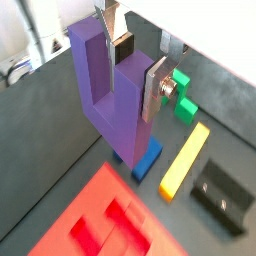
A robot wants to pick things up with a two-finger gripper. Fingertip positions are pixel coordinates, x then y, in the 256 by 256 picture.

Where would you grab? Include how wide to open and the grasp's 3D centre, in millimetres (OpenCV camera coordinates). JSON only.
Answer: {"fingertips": [[175, 154], [193, 171]], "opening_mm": 59, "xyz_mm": [167, 70, 440]}

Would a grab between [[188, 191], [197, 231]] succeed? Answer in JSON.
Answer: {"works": false, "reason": "finger_hits_object"}

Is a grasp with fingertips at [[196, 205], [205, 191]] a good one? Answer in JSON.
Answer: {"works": true}

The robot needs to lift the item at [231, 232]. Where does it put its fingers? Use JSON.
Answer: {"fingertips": [[211, 225], [217, 199]]}

